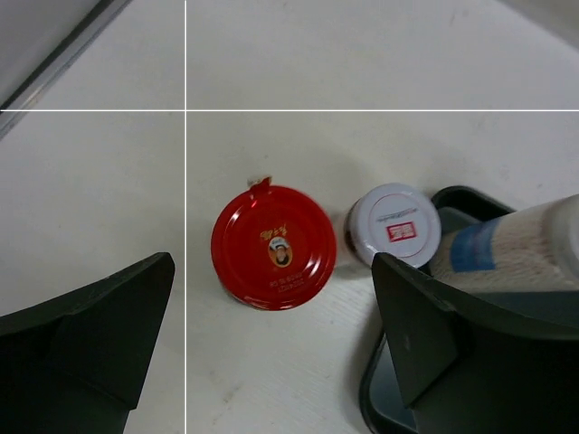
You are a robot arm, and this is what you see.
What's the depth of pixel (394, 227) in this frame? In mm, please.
237 millimeters

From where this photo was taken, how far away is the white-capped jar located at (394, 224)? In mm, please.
238 millimeters

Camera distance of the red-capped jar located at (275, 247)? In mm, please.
181 millimeters

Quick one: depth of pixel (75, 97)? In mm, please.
322 millimeters

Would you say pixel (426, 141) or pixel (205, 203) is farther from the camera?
Pixel (426, 141)

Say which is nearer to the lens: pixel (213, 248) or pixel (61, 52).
Pixel (213, 248)

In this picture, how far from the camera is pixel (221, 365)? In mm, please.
291 millimeters

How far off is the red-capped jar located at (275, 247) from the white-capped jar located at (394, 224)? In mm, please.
98 millimeters

